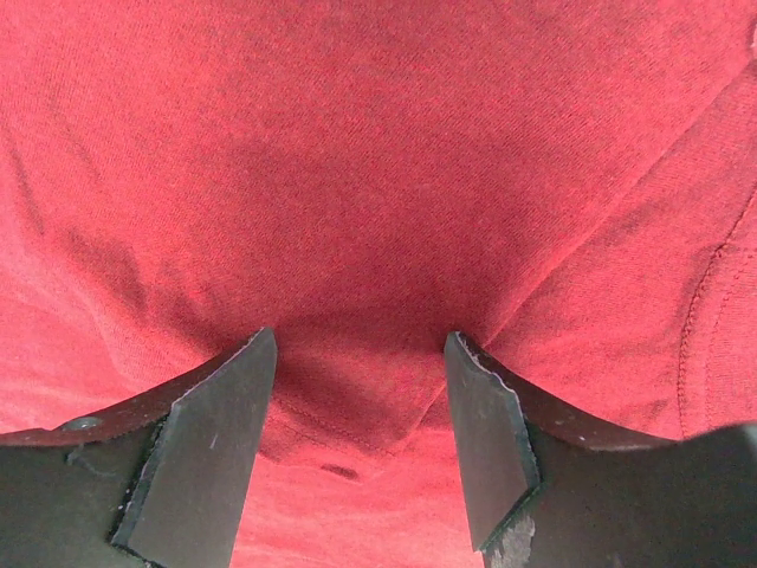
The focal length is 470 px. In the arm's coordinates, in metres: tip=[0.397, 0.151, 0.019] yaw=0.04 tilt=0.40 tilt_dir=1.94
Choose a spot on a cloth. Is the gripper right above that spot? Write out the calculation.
Cloth: pixel (363, 178)
Where the gripper would land: (360, 339)
Offset right in the image ~ 0.001 m
Offset up in the image ~ 0.053 m
Image right, in the arm's axes = (cos(yaw), sin(yaw)) = (cos(0.04), sin(0.04)) = (0.999, 0.040)
Image up, in the arm's axes = (-sin(yaw), cos(yaw)) = (-0.040, 0.999)
Move = offset right * image right + offset up * image up = 0.001 * (0.999, 0.040) + 0.053 * (-0.040, 0.999) = (-0.001, 0.053) m
New position = tip + move = (0.397, 0.151) + (-0.001, 0.053) = (0.396, 0.204) m
Distance to move = sqrt((-0.001)**2 + 0.053**2) = 0.053 m
Lined up (within 0.02 m)? 0.053 >= 0.02, so no
